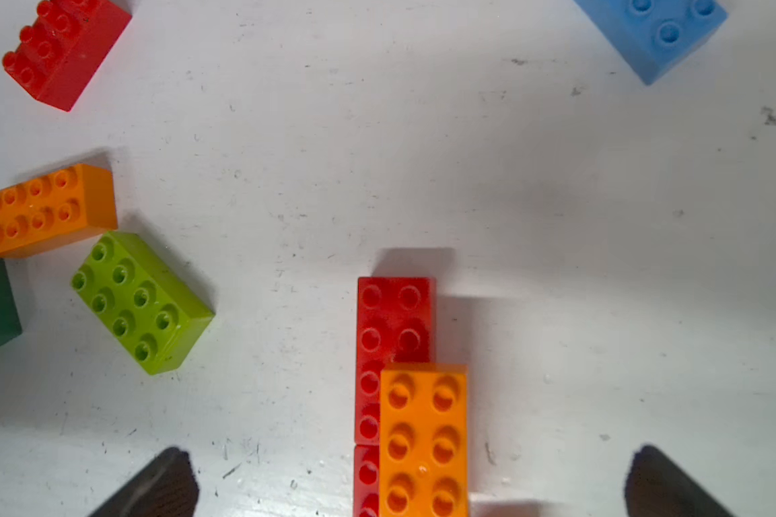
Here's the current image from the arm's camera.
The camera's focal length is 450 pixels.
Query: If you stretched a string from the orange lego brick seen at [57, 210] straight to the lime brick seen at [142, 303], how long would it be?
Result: Approx. 6.6 cm
